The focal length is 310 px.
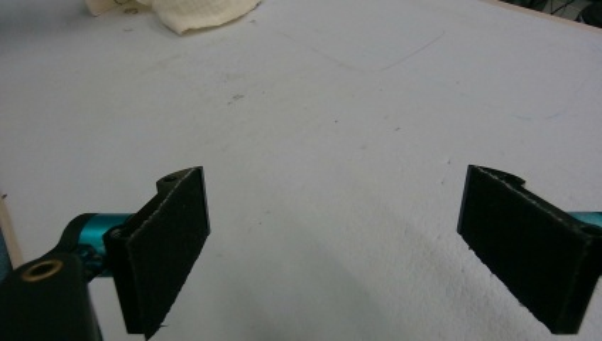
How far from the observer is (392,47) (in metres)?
0.304

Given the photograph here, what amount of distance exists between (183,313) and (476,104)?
0.247 metres

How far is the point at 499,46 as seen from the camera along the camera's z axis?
305 mm

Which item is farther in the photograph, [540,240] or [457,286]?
[457,286]

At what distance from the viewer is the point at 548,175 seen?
19.2 centimetres

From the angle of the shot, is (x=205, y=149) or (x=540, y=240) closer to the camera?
(x=540, y=240)

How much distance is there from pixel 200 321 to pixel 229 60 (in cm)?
23.0

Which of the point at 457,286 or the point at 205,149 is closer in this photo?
the point at 457,286

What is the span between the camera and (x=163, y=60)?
0.293 m

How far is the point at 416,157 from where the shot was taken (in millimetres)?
204

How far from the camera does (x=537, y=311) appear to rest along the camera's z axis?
0.232 feet

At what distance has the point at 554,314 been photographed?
0.218ft

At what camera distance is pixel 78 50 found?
0.309 metres

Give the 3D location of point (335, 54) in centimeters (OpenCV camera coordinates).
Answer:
(3.4, -11.0, 29.5)

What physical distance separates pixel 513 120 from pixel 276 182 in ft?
0.602

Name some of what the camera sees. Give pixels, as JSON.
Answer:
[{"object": "cloth", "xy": [202, 12]}]

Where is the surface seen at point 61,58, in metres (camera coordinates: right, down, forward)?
(-0.233, -0.108, 0.298)

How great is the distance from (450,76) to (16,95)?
0.372 m
